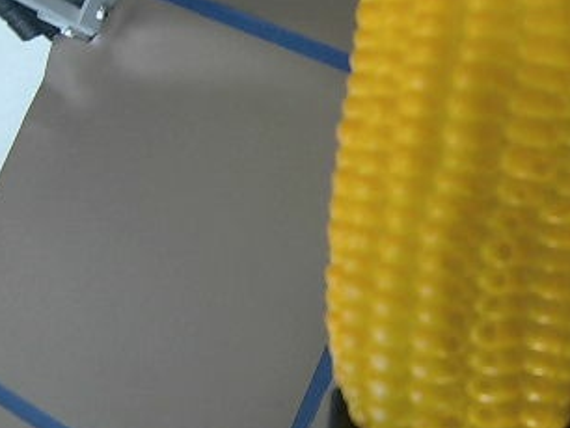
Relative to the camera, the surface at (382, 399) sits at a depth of 127 millimetres.
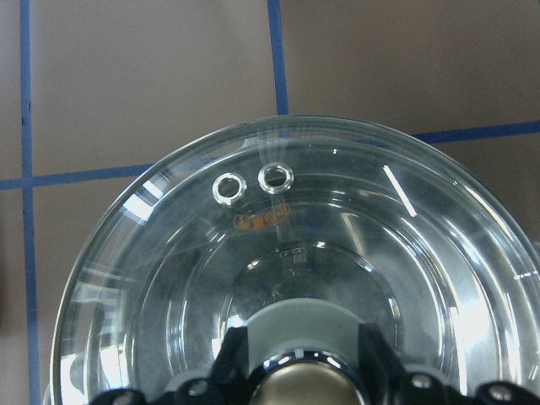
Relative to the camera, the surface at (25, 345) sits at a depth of 342 millimetres.
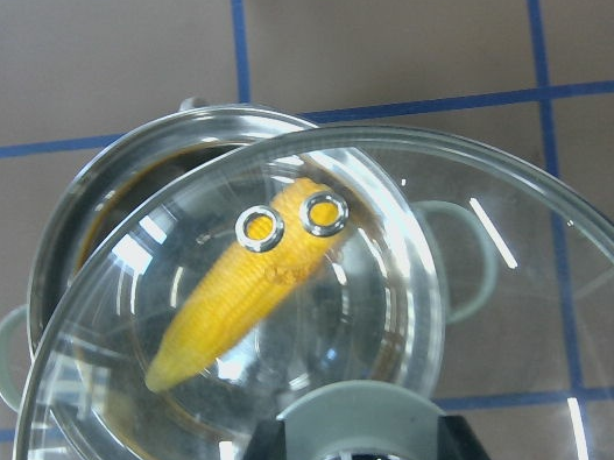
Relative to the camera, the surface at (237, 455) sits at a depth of 246 millimetres.
